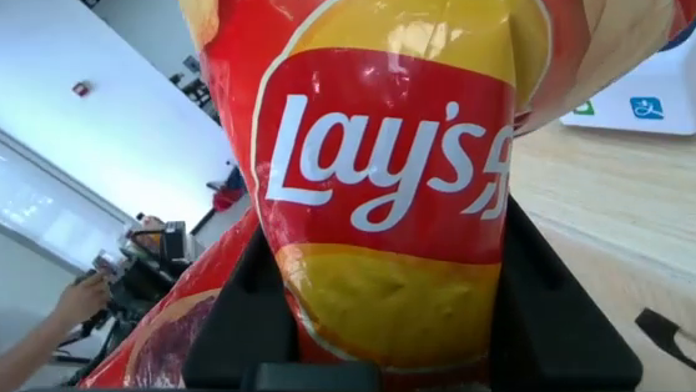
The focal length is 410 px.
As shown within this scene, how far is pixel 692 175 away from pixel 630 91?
63 mm

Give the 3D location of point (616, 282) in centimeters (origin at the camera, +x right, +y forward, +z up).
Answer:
(19.5, 29.3, -6.3)

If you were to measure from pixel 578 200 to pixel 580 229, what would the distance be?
2.4cm

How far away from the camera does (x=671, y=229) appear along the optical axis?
23.2cm

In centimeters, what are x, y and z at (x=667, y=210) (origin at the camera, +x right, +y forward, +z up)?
(19.1, 23.9, -0.9)

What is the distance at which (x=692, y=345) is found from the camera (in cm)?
26.8

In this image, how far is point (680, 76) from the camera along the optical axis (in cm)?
22.9

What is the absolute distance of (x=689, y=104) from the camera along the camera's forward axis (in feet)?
0.777

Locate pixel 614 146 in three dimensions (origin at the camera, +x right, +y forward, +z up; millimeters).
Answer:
(192, 289, 36)

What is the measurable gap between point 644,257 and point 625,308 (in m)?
0.118

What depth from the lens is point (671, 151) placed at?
25.8 centimetres

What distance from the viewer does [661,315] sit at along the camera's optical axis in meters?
0.277

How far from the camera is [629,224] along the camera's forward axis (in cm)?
25.1

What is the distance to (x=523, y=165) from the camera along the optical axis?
1.127 ft

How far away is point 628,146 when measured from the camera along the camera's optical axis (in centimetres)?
28.1
